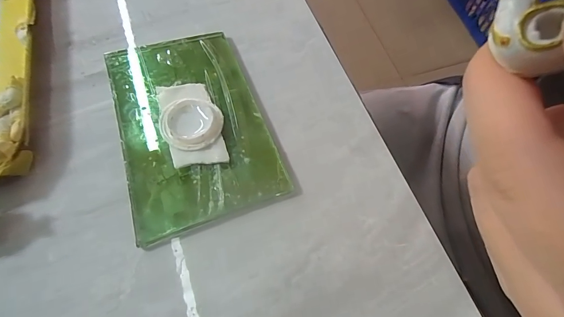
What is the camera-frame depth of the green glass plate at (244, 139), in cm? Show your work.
Edges: (144, 45), (211, 221)
Actual size across the line of sight: about 9.0 cm
Size in the image = sqrt((211 - 144)^2 + (221 - 45)^2) = 188 px
Focal length: about 340 px
Depth = focal length * actual size / size in the image = 340 * 9.0 / 188 = 16.3 cm
